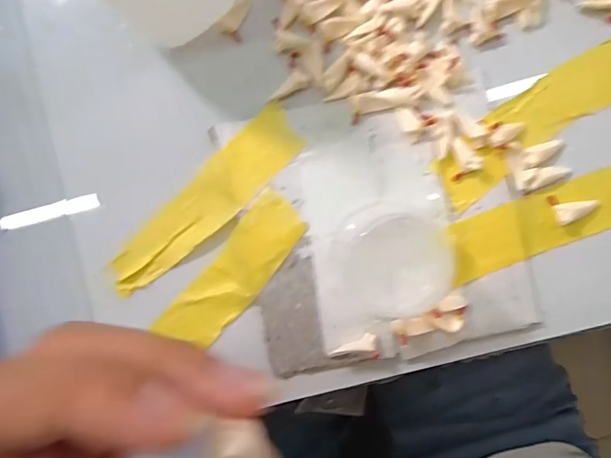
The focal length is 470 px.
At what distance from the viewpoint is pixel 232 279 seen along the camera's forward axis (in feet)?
0.542

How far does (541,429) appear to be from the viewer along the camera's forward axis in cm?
31.4

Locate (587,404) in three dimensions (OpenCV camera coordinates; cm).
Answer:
(62.0, 38.6, 102.8)

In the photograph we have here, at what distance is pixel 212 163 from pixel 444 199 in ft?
0.264

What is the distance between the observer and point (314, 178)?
0.524ft

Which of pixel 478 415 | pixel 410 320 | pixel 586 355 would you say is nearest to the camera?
pixel 410 320

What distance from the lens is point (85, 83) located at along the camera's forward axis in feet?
0.588

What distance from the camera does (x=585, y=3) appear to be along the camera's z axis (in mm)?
161

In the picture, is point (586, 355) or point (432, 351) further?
point (586, 355)

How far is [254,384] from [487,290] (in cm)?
9.2

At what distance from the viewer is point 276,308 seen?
0.535 ft

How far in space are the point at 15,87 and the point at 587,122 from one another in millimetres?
204

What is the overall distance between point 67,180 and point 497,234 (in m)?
0.153

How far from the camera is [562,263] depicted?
160 millimetres

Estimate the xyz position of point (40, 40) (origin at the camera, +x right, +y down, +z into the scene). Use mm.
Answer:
(-98, -70, 174)

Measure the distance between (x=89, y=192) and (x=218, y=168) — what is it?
0.051 metres

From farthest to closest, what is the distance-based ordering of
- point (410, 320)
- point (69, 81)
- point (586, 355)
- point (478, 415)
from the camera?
point (586, 355) → point (478, 415) → point (69, 81) → point (410, 320)

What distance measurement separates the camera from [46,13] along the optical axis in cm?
17.5

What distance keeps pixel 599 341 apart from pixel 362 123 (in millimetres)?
1082

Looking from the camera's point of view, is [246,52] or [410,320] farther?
[246,52]

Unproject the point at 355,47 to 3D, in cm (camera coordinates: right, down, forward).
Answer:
(1.7, -6.2, 15.9)

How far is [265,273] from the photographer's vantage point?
0.534 feet

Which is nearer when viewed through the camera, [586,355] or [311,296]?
[311,296]
